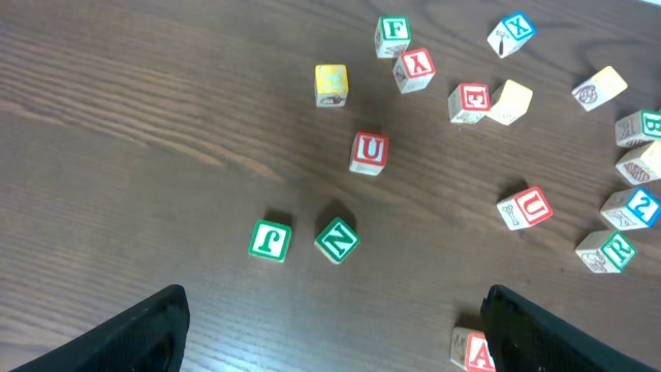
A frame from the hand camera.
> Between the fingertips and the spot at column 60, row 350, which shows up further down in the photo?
the spot at column 60, row 350
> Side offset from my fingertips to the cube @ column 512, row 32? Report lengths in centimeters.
right 19.5cm
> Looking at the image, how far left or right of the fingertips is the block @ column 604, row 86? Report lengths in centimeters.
right 29.0cm
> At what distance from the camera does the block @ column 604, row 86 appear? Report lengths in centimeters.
35.4cm
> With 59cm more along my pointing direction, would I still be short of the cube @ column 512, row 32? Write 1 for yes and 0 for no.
0
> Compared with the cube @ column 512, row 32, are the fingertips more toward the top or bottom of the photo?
bottom
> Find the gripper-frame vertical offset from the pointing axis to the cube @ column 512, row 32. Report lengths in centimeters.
up 6.3cm
